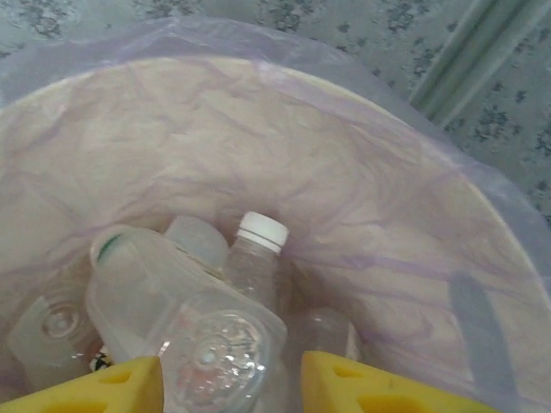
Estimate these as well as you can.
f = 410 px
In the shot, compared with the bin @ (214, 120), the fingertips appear lower.
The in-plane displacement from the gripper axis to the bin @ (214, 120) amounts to 0.008 m to the left and 0.025 m up.
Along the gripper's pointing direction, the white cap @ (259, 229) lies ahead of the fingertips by 0.162 m.
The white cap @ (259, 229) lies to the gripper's right.
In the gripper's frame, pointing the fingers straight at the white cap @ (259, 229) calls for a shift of 0.019 m to the right and 0.044 m down.
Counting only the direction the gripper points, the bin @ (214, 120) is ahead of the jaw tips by 0.153 m.
